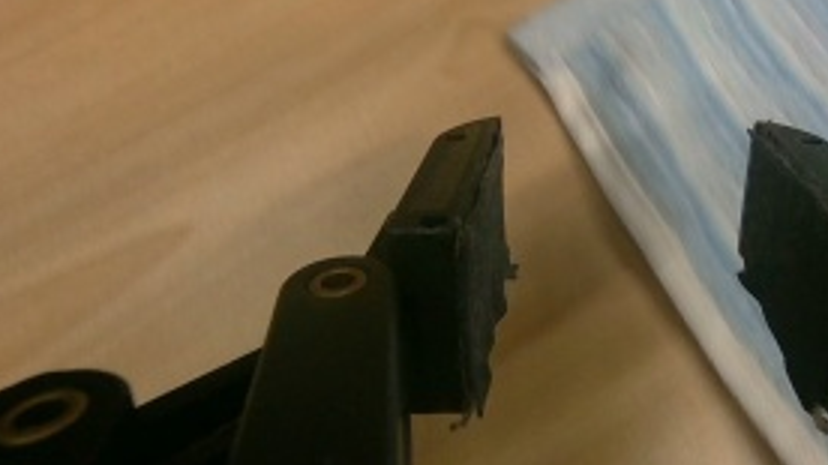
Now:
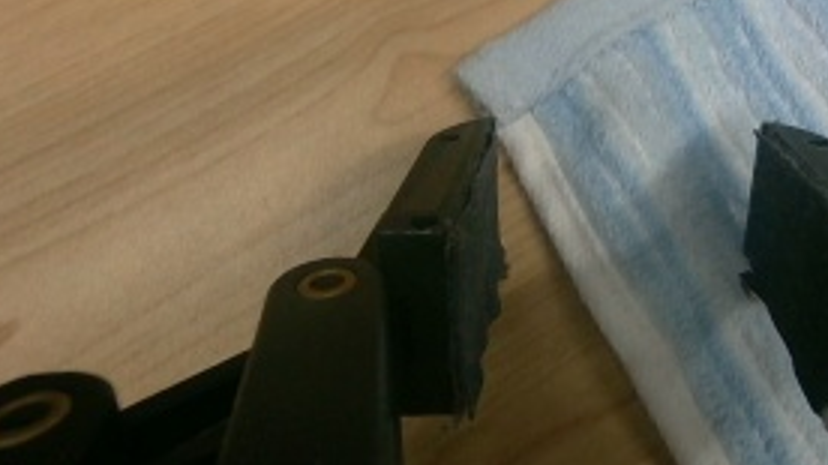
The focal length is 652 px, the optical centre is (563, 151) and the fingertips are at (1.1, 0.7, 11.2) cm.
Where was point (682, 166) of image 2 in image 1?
[686, 105]
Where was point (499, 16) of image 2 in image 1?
out of view
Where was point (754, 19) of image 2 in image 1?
out of view
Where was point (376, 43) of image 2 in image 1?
[446, 16]
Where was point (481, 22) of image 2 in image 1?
out of view
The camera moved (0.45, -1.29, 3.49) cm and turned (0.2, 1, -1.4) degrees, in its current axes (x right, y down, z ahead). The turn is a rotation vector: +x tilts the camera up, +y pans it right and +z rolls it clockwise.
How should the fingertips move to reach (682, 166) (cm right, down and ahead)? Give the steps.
Match in image 1: (686, 105)
Lens distortion: small
With the camera's turn undone = (686, 105) rotated by (-0.2, -1, 1.4) degrees = (675, 110)
Parallax in y = 110 - 166 = -56 px
Pixels from centre = 110 - 151 = -41 px
Depth = (focal length * move down - pixels from centre * move ahead) / parallax = (652 * (-1.29) - (-41) * 3.49) / (-56) = (-841.08 - (-143.09)) / (-56) = -697.99 / (-56) = 12.5 cm
Right of the camera = (x - centre x) * depth / focal length = (682 - 563) * 12.5 / 652 = 2.3 cm
Down from the camera = (y - centre y) * depth / focal length = (166 - 151) * 12.5 / 652 = 0.3 cm
From the fingertips = (right, down, depth) - fingertips = (2.3, 0.3, 12.5) - (1.1, 0.7, 11.2) = (1.2, -0.4, 1.3) cm
Between the fingers? maybe
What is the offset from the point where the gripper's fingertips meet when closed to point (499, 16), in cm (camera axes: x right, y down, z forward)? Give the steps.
Match in image 1: out of view, so can't triangulate
Depth by eye ~ 12.2 cm
Right of the camera = (x - centre x) * depth / focal length = (499 - 563) * 12.2 / 652 = -1.2 cm
Down from the camera = (y - centre y) * depth / focal length = (16 - 151) * 12.2 / 652 = -2.5 cm
From the fingertips = (right, down, depth) - fingertips = (-1.2, -2.5, 12.2) - (1.1, 0.7, 11.2) = (-2.3, -3.2, 1.0) cm
Between the fingers? no
